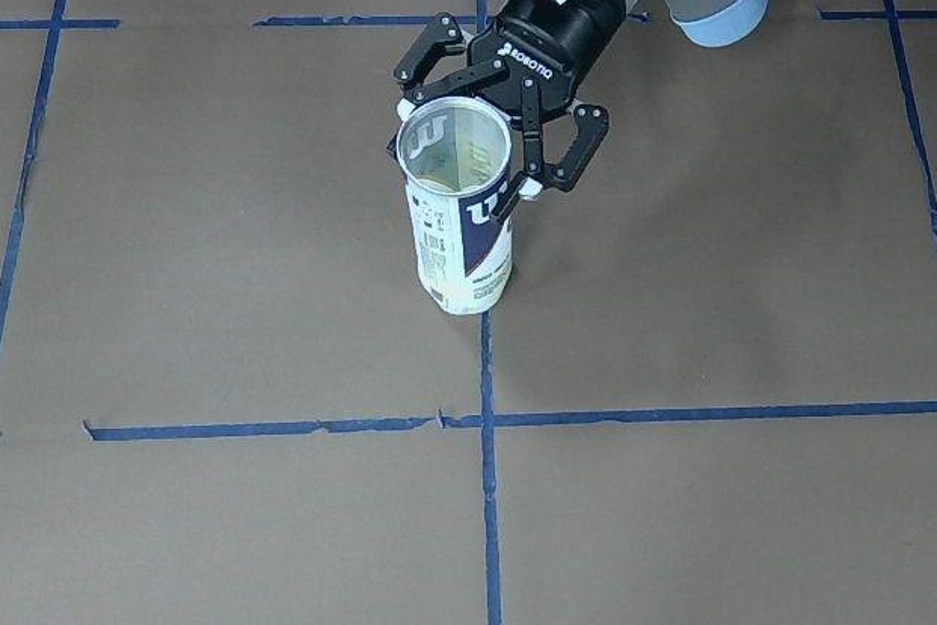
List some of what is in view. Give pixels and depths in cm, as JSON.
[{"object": "clear tennis ball can", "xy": [454, 151], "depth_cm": 76.4}]
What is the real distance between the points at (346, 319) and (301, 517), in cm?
16.7
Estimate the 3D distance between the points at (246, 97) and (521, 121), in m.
0.359
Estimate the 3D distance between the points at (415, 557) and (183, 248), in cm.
33.1
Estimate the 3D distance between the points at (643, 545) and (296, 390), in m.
0.303
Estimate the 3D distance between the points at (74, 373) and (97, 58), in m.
0.309
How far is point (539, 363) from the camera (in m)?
0.854
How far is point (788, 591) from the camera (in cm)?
78.8
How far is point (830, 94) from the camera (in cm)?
97.8
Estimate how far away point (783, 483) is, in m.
0.824
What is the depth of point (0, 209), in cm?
88.9
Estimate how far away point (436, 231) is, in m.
0.739
